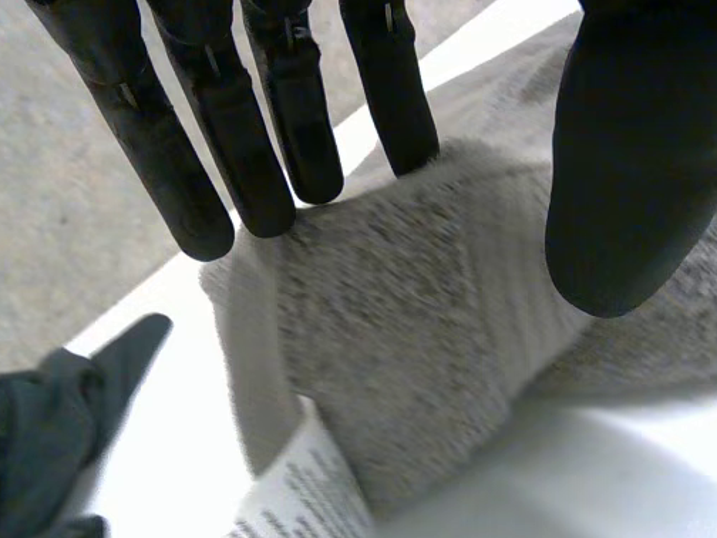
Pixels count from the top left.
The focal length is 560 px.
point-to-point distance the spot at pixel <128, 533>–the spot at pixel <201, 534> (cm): 4.4
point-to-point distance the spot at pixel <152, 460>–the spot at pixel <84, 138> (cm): 42.4
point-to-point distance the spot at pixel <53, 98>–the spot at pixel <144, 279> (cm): 20.3
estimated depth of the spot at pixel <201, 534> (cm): 20.7
